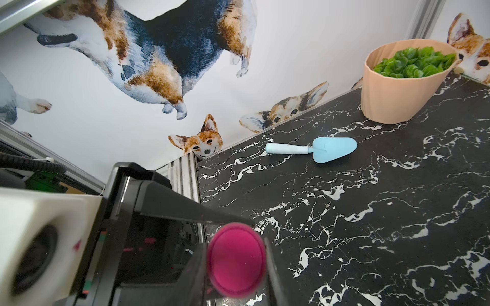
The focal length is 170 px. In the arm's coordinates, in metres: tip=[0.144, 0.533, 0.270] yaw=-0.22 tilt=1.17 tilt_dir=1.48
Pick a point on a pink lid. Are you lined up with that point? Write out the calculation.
Pink lid: pixel (236, 258)
Going straight down, the gripper lands at: (239, 252)
Error right in the picture ≈ 0.000 m
Error up in the picture ≈ -0.003 m
Picture right, in the arm's axes = (cos(yaw), sin(yaw)) = (cos(-0.22), sin(-0.22)) = (0.976, -0.218)
Picture up, in the arm's axes = (-sin(yaw), cos(yaw)) = (0.218, 0.976)
Move = error right × picture right + error up × picture up = 0.000 × (0.976, -0.218) + (-0.003) × (0.218, 0.976) = (-0.001, -0.003) m
New position = tip + move = (0.144, 0.533) + (-0.001, -0.003) = (0.143, 0.530) m
Length of the move = √((-0.001)² + (-0.003)²) = 0.003 m
Lined up (within 0.02 m)? 0.003 < 0.02, so yes
